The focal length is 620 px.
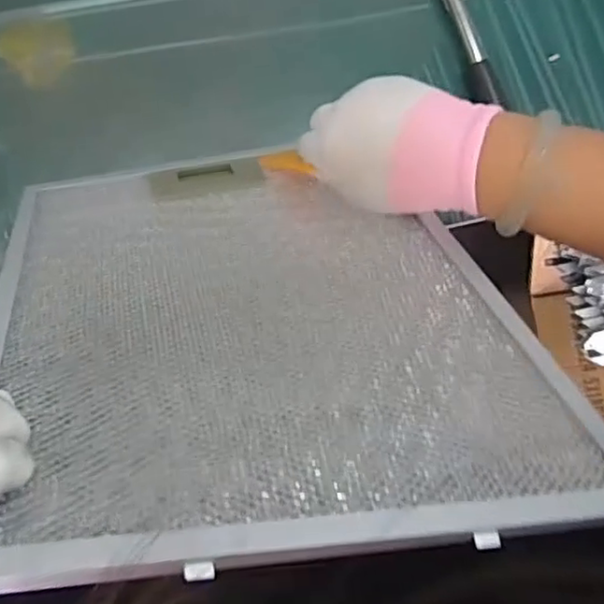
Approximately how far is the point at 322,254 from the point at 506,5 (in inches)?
28.24

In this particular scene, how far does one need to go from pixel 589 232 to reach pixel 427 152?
0.101 meters

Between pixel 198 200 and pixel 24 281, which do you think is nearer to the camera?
pixel 24 281

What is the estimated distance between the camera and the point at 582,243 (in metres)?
0.382

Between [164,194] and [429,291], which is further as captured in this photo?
[164,194]

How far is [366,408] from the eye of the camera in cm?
32.3

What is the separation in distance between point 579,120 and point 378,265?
0.637m

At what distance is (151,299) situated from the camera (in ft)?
1.133

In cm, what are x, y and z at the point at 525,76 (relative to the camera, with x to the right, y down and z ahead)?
(32.5, -33.8, 94.3)

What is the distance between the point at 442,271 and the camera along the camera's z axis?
0.389 metres

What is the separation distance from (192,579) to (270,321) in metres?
0.160

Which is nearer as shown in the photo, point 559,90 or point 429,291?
point 429,291

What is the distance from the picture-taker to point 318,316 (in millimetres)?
359

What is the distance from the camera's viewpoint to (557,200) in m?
0.373

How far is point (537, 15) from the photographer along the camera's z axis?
87.8 centimetres

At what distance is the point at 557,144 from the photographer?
1.184ft

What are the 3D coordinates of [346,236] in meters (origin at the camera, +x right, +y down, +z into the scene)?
(0.027, -0.045, 0.409)

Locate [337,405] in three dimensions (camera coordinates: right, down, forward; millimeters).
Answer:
(16, 50, 323)

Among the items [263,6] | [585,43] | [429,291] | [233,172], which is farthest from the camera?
[585,43]

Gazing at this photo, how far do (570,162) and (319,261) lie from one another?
151 mm

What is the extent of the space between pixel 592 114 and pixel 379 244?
0.600 meters

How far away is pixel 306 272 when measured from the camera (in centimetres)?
38.3

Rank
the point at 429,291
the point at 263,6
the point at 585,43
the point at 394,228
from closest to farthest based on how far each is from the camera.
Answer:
the point at 429,291 → the point at 394,228 → the point at 263,6 → the point at 585,43
